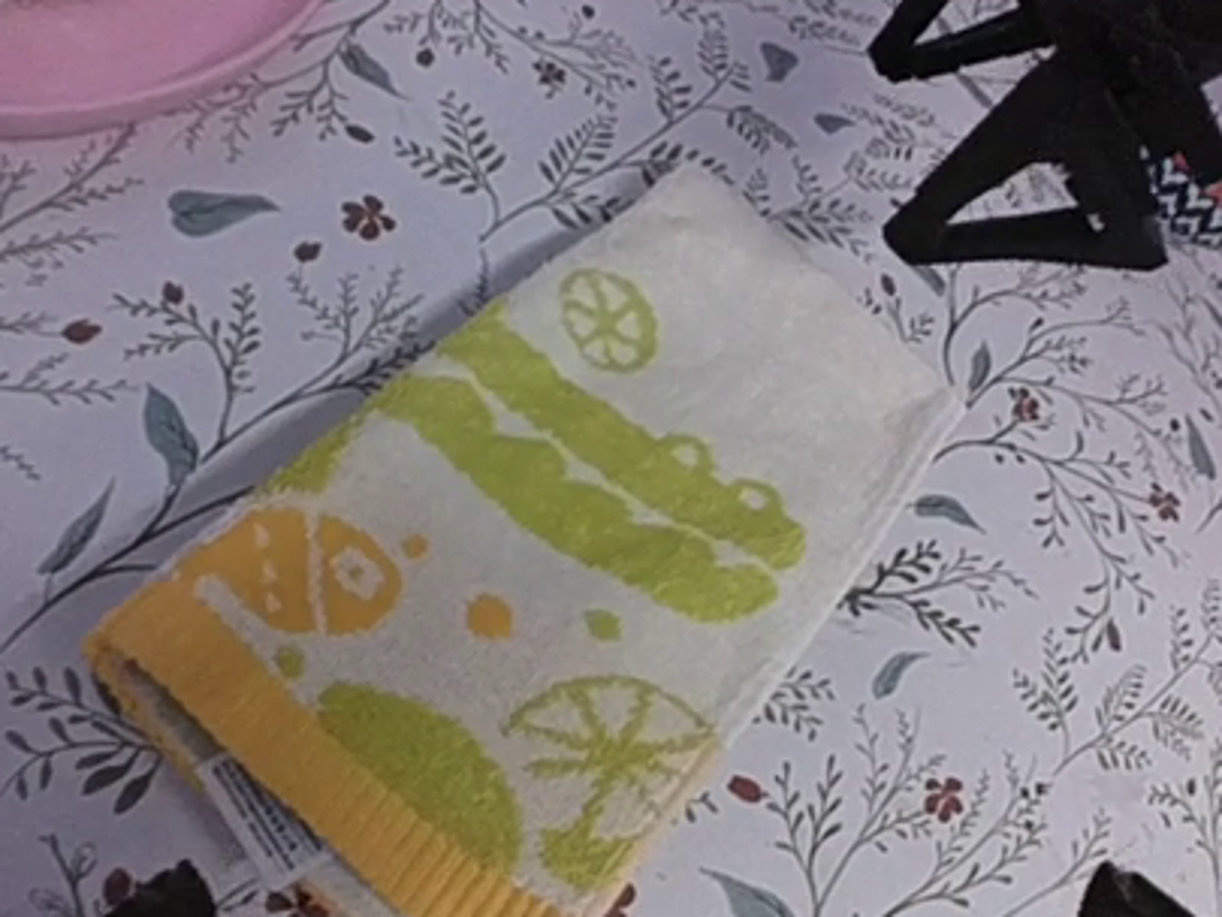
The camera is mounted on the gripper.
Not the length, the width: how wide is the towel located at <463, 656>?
11.6 centimetres
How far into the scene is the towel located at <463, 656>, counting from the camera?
22.1 centimetres
